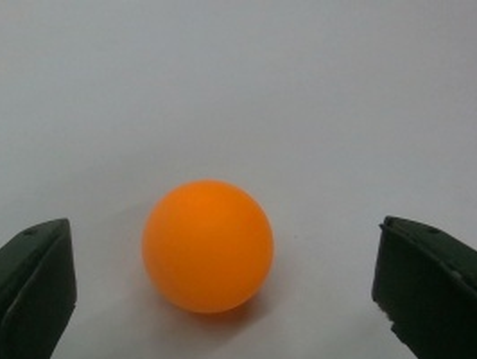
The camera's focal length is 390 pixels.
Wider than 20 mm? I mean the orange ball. Yep
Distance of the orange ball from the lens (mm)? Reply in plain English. 105 mm from the camera.
